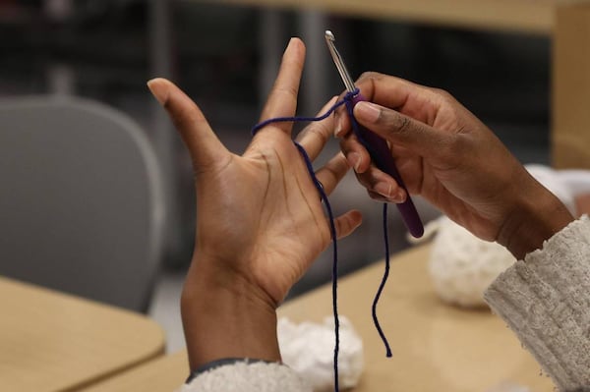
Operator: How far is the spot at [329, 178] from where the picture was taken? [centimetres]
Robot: 100.8cm
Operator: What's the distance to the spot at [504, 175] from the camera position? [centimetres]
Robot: 98.6cm
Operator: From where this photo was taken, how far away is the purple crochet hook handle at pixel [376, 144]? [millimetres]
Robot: 971mm
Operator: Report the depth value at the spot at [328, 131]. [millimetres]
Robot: 1018mm
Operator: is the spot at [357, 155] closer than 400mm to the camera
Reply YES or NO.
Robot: NO
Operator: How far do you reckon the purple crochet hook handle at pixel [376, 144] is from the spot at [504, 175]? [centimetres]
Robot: 8.9cm
